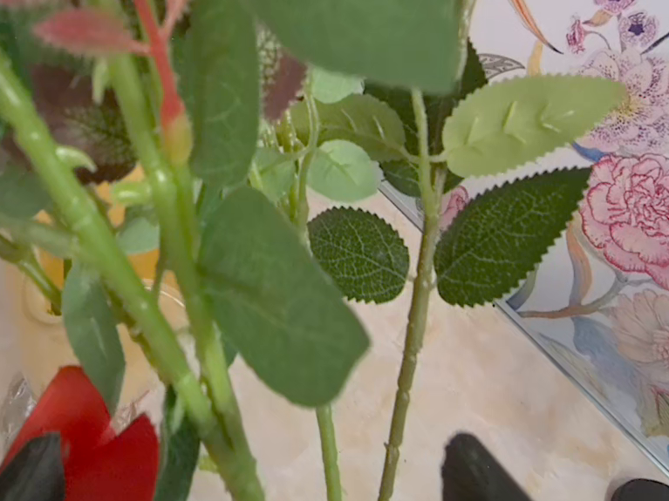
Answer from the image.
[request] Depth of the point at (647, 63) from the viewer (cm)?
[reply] I'd estimate 61 cm.
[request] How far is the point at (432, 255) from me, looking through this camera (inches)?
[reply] About 8 in.
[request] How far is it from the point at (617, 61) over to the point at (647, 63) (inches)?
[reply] Around 1 in.
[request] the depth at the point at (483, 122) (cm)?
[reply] Estimated at 17 cm.
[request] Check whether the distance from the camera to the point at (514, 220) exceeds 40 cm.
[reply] nope
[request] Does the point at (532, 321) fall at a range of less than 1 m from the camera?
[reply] yep
